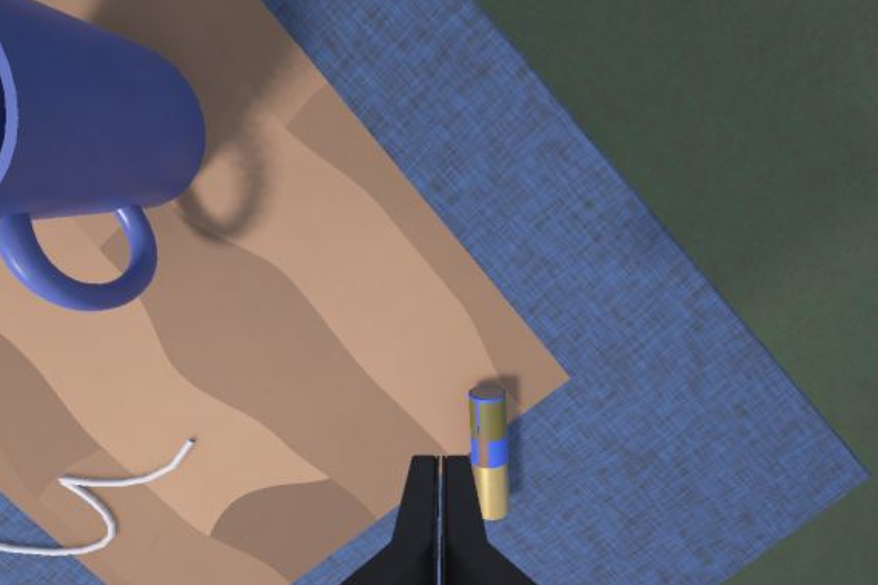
The axial distance from the jaws to the mug at (70, 137) is 0.054 m.
For alignment with the battery at (490, 448), the direction of travel is right.
Aligning the claw with the mug at (70, 137) in the gripper frame takes 0.110 m left and 0.084 m up.
Compared with the fingertips, point (221, 534) sits off to the side by 0.121 m left.
Point (113, 387) lies to the gripper's left.
The lateral shift required before the jaws line up with point (663, 559) is 0.120 m right.
The approach depth from the fingertips to the battery at (490, 448) is about 0.113 m.
